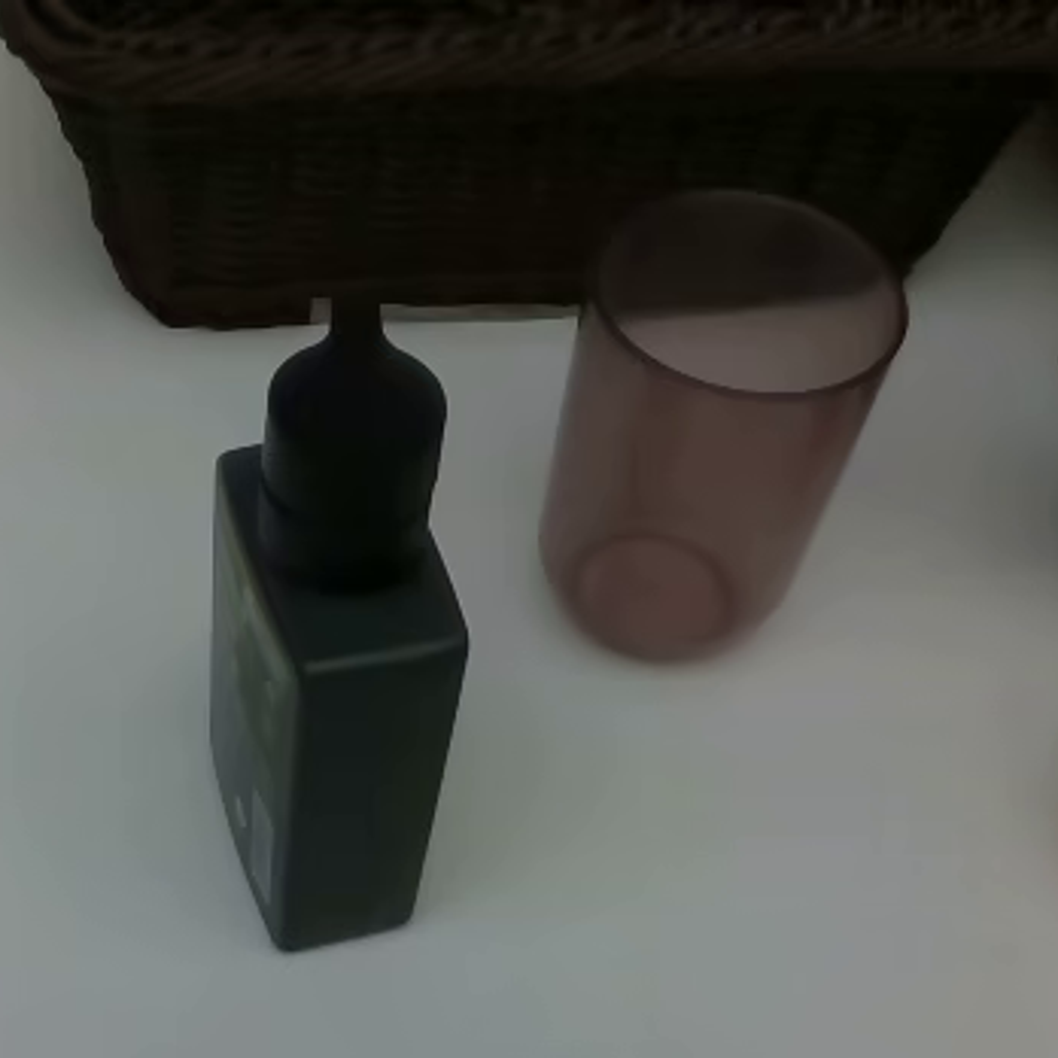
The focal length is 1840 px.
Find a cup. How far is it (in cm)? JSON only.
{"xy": [712, 427], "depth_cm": 39.0}
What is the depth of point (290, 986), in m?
0.41
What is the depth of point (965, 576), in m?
0.49
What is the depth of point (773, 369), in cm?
41.3
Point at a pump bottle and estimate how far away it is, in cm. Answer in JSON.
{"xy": [338, 700], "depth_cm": 33.8}
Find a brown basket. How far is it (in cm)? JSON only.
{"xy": [515, 156], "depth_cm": 47.6}
